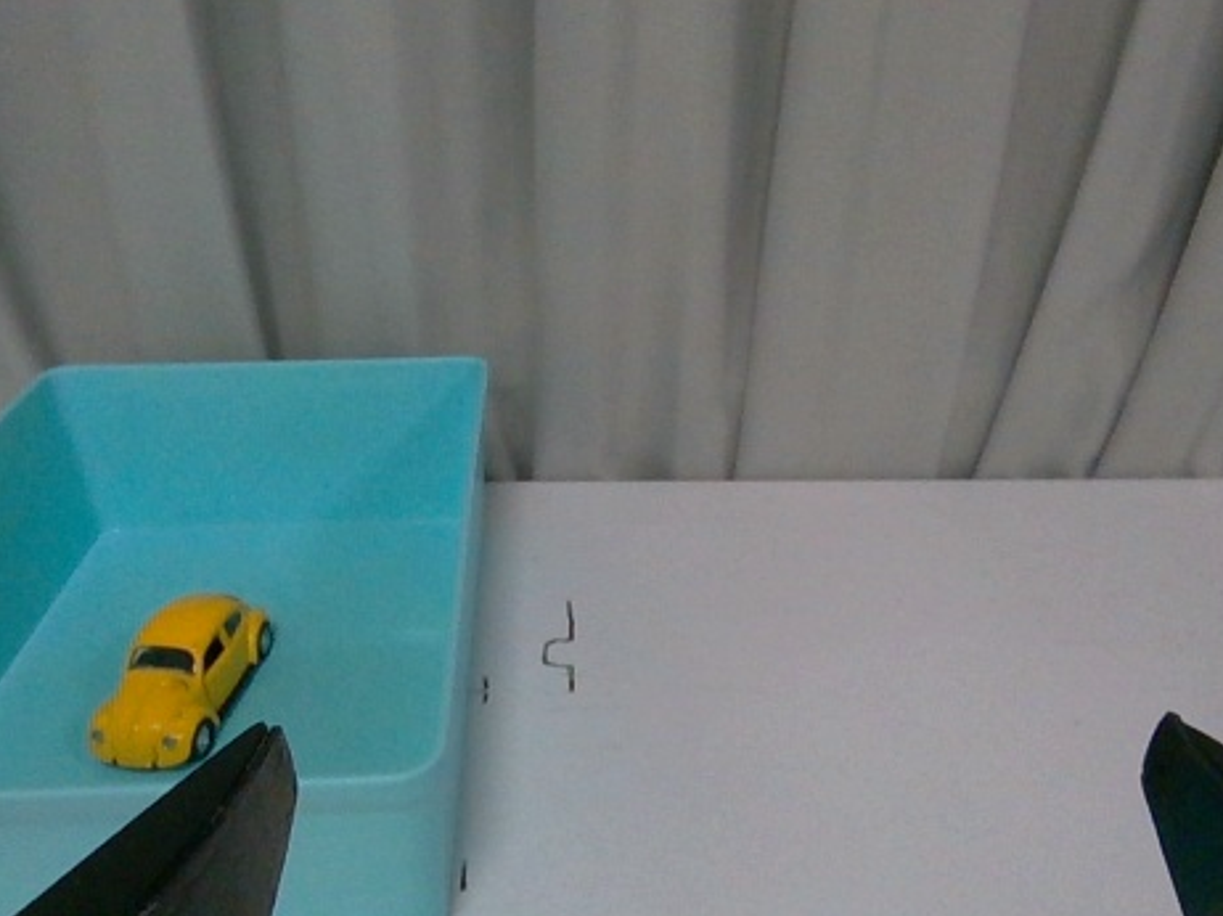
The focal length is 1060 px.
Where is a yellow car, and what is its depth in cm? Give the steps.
Pixel: (205, 641)
Edges: (129, 767), (231, 596)
Apparent span = √((231 − 129)² + (767 − 596)²) = 199 px
Real span ≈ 8.5 cm
Distance from the camera = focal length × real span / apparent span = 1060 × 8.5 / 199 = 45.3 cm
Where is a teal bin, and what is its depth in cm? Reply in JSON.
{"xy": [6, 652], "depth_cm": 49.7}
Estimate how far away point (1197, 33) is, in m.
0.526
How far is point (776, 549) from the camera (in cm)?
62.1
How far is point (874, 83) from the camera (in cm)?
52.3
